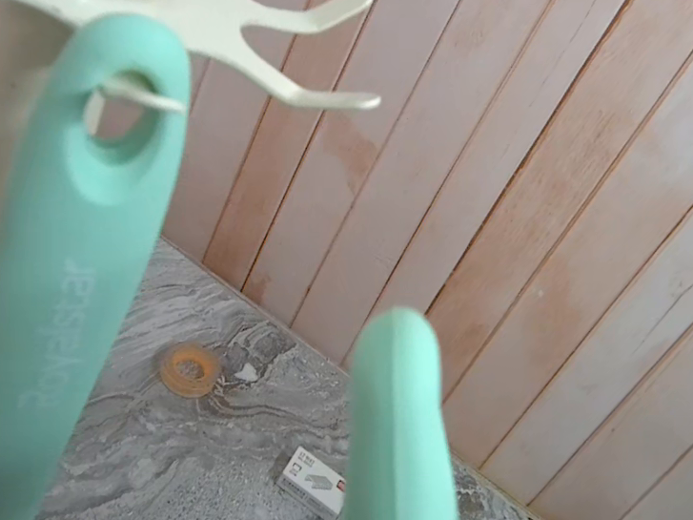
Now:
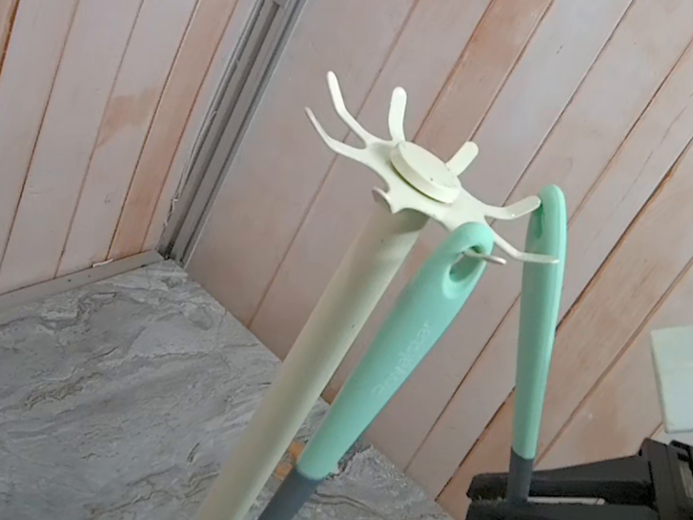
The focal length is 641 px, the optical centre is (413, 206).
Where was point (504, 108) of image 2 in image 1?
out of view
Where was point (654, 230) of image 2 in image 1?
[610, 74]
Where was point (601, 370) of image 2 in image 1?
[552, 242]
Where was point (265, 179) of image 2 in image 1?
hidden
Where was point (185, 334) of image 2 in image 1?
hidden
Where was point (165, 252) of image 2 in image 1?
hidden
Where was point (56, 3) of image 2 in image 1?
out of view
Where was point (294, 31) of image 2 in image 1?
out of view
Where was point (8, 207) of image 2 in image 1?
out of view
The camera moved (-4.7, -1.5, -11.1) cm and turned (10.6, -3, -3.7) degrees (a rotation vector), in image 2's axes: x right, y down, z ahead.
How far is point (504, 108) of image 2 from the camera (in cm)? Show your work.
Match in image 1: out of view, so can't triangulate
Depth by eye ~ 67.8 cm
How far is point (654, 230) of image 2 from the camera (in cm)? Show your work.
Match in image 1: (610, 74)
Lens distortion: small, but non-square pixels can throw off triangulation
Depth by eye ~ 64.3 cm
